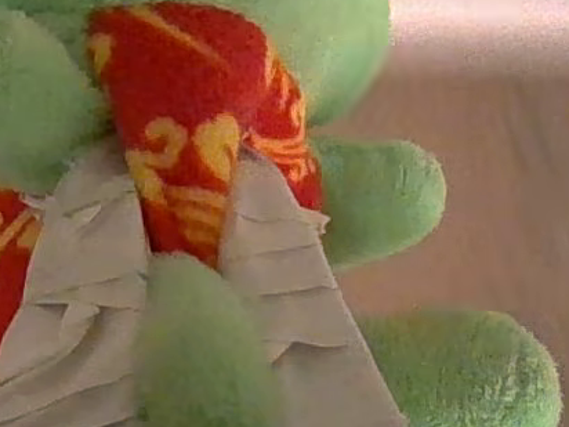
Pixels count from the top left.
What is the distance between point column 84, row 58 and point column 464, row 72, measured point to point, in mm? No need to be exact. Answer in JSON. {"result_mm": 358}
Depth-wise, which is further back, point column 478, row 145 or point column 377, row 201? Answer in JSON. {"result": "point column 478, row 145"}
Can you tell me which is farther away, point column 419, row 264 or point column 282, row 125? Answer in JSON. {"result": "point column 419, row 264"}
How far from the camera would you say point column 464, row 72 is, in mm? No need to be exact. Answer in JSON. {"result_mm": 464}
Point column 330, row 7 — depth, in mm? No need to be exact. Answer in JSON. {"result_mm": 160}
